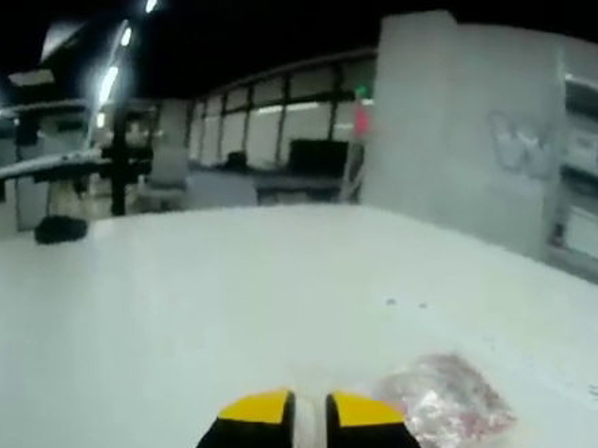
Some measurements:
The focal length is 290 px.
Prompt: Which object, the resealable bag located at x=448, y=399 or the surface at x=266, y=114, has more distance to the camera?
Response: The surface at x=266, y=114 is further.

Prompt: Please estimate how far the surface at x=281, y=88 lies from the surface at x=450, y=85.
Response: My estimate is 2.62 meters.

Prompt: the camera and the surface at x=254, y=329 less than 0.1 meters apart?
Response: No.

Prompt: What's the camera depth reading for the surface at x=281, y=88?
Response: It's roughly 4.27 meters from the lens.

